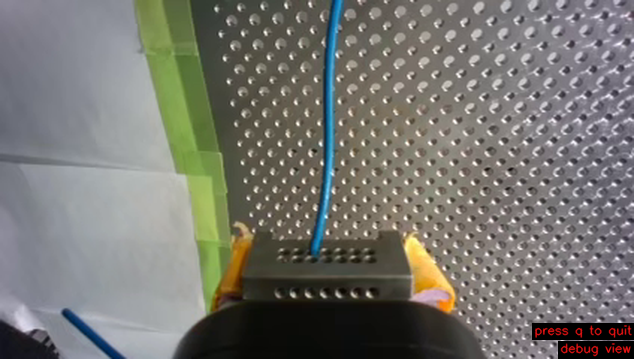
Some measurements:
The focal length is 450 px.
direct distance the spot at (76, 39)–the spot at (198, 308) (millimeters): 324
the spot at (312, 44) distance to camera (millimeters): 380
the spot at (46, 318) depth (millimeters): 643
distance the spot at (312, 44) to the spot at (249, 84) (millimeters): 68
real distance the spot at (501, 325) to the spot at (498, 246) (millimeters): 105
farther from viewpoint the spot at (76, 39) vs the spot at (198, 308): spot at (198, 308)
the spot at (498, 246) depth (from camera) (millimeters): 451
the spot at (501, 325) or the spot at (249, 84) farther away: spot at (501, 325)
